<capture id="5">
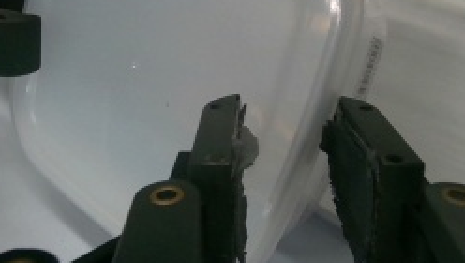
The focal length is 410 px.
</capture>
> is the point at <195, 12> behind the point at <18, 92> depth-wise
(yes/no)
No.
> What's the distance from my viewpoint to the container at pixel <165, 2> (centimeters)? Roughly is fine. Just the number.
13
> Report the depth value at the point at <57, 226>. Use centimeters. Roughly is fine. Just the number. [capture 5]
21
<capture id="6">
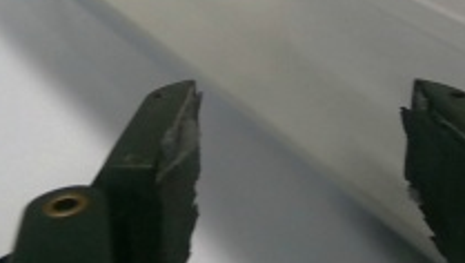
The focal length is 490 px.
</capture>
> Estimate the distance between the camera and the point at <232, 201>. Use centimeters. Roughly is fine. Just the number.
18
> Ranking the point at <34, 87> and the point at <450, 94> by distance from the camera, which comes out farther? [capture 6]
point at <34, 87>
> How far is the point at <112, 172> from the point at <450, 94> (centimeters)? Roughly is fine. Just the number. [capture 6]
6
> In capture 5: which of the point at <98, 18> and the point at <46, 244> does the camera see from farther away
point at <46, 244>
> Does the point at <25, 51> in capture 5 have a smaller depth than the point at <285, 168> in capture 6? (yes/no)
Yes.
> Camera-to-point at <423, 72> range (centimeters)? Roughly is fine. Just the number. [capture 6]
18
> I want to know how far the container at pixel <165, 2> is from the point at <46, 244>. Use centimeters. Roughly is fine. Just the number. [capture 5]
14
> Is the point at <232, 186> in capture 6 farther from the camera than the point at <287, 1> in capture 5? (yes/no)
Yes.
